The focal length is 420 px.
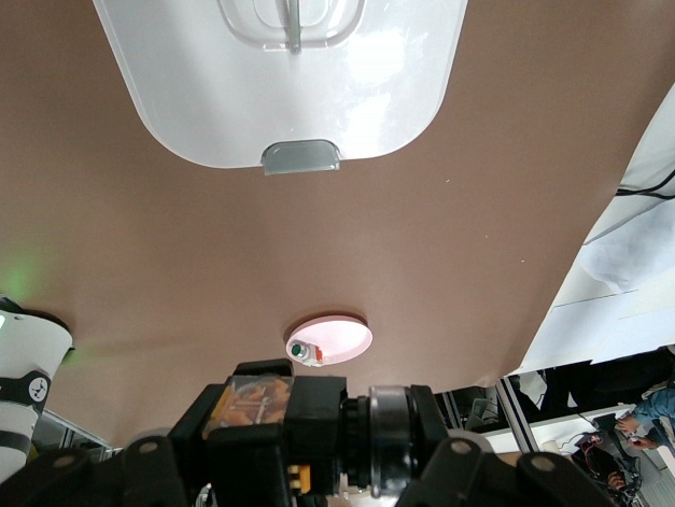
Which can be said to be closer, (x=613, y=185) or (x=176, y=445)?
(x=176, y=445)

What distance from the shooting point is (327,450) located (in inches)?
4.71

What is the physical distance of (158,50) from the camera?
269 mm

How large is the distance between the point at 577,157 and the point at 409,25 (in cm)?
44.4

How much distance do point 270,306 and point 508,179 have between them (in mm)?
460

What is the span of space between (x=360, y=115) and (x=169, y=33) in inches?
5.61

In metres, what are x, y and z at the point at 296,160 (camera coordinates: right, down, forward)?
(-0.034, -0.076, 0.346)

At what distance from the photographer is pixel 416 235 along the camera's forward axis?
684 millimetres

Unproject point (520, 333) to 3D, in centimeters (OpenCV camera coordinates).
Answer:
(45.4, 19.8, 102.1)

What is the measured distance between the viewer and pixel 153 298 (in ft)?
2.315

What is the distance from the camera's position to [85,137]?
47.1 cm

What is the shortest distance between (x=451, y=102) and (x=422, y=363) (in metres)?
0.733

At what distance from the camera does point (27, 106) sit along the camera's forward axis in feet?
1.430

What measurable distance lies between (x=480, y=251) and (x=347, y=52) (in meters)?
0.537

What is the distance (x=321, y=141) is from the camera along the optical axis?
1.115ft

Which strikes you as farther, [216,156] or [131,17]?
[216,156]

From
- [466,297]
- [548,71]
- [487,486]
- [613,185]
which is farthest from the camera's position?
[466,297]

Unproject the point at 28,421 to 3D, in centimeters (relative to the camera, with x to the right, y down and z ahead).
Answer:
(-46.5, 25.3, 62.7)

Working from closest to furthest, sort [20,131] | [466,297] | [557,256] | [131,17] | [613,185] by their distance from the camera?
1. [131,17]
2. [20,131]
3. [613,185]
4. [557,256]
5. [466,297]

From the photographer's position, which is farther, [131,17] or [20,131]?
[20,131]

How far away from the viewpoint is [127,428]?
1.099 m

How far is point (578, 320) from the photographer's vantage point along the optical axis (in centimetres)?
103.4

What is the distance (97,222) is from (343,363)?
62.8 cm
